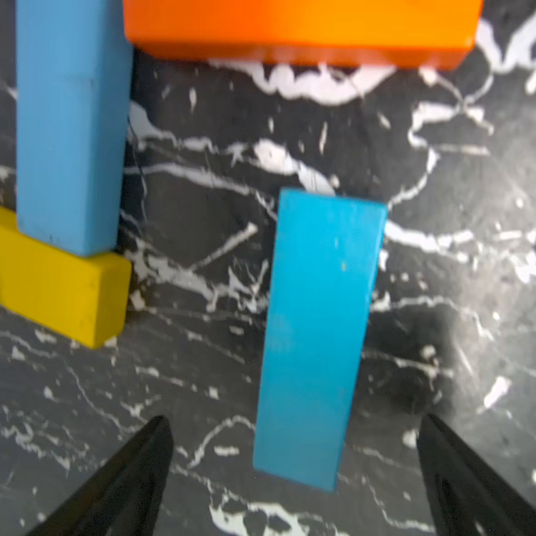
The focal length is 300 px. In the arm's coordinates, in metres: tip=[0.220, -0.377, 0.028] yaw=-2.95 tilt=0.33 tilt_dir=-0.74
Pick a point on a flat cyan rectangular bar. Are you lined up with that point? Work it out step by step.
Flat cyan rectangular bar: pixel (318, 333)
Spot straight below the gripper: (297, 430)
Error right in the picture ≈ 0.007 m
Error up in the picture ≈ 0.032 m
Picture right, in the arm's axes = (cos(yaw), sin(yaw)) = (cos(-2.95), sin(-2.95)) = (-0.982, -0.190)
Picture up, in the arm's axes = (-sin(yaw), cos(yaw)) = (0.190, -0.982)
Move = error right × picture right + error up × picture up = 0.007 × (-0.982, -0.190) + 0.032 × (0.190, -0.982) = (-0.001, -0.033) m
New position = tip + move = (0.220, -0.377) + (-0.001, -0.033) = (0.219, -0.410) m
Distance to move = √((-0.001)² + (-0.033)²) = 0.033 m
Lined up (within 0.02 m)? 0.033 ≥ 0.02, so no
